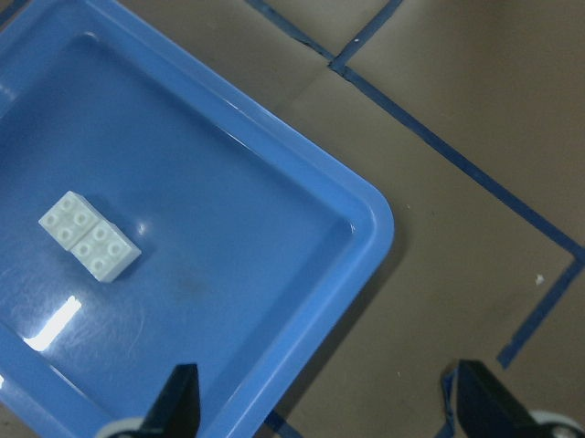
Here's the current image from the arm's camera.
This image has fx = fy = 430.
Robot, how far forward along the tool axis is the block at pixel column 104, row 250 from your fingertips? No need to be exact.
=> 14 cm
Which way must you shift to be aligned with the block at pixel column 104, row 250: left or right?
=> left
